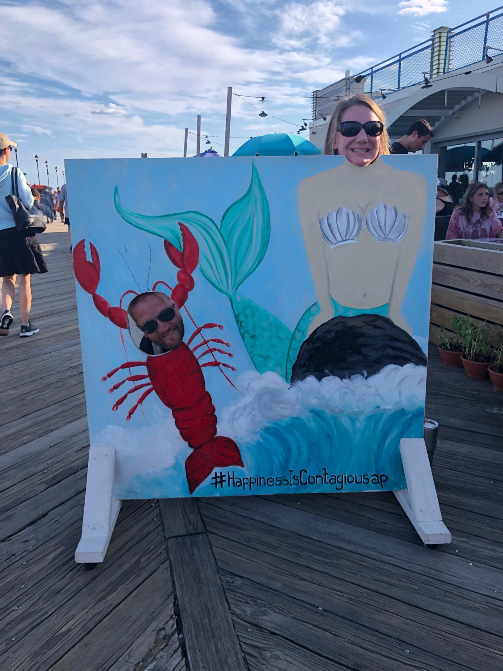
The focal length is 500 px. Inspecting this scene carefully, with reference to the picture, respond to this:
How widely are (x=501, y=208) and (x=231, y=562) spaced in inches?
222

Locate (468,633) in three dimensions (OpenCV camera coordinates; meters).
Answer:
(0.58, 0.80, 1.34)

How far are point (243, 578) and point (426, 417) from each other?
1.46 metres

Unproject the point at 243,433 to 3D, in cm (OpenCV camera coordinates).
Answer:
(-3, 35, 181)

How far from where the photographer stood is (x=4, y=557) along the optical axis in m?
1.68

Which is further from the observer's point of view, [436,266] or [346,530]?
[436,266]

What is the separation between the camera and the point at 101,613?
56.6 inches

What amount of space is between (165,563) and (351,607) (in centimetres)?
60

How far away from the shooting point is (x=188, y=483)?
1.83 metres

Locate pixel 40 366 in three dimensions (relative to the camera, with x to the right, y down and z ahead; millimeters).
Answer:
(-1530, 228, 3625)

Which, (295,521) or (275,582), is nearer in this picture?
(275,582)

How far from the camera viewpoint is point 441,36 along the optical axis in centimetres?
1283

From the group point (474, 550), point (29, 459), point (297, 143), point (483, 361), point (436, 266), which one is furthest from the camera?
point (297, 143)

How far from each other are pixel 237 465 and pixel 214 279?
2.24 ft

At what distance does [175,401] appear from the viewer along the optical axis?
69.4 inches

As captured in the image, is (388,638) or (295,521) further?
(295,521)

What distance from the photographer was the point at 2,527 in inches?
72.3

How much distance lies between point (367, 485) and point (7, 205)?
360 centimetres

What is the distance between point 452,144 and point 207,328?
13.2m

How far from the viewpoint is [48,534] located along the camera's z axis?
1.80m

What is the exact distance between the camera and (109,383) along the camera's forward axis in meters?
1.74

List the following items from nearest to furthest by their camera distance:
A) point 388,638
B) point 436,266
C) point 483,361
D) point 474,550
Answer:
point 388,638 → point 474,550 → point 483,361 → point 436,266

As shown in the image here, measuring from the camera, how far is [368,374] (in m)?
1.79
